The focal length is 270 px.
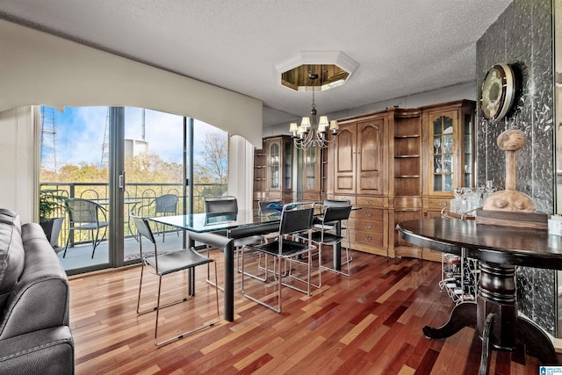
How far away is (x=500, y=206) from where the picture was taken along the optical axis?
151 centimetres

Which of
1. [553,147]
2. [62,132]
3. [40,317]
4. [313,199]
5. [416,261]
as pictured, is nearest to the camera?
[40,317]

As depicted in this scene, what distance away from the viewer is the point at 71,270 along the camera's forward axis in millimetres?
2967

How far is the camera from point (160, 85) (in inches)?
127

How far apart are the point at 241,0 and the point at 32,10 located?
1.77 meters

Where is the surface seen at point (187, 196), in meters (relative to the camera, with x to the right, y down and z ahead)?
(-1.40, 0.13, 3.97)

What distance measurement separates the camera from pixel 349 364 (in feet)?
5.18

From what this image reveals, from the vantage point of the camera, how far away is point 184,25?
7.80ft

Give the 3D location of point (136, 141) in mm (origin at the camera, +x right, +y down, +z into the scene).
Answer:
(-1849, -585, 3402)

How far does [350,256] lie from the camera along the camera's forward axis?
3.93m

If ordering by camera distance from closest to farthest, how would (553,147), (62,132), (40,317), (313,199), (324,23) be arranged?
1. (40,317)
2. (553,147)
3. (324,23)
4. (62,132)
5. (313,199)

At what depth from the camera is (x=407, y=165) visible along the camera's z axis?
4.00m

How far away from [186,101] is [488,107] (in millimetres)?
3306

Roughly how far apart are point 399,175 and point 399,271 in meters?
1.47

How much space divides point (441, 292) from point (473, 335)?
773 millimetres

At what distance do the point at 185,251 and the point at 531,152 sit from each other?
2.77 metres

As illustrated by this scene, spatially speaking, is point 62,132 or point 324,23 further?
point 62,132

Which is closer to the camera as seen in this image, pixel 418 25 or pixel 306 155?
pixel 418 25

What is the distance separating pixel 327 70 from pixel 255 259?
2.69 meters

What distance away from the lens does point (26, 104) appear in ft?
7.91

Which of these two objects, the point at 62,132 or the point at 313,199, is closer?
the point at 62,132

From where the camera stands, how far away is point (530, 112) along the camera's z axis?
192cm

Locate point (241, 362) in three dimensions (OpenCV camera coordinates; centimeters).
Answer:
(-23, 105, 159)
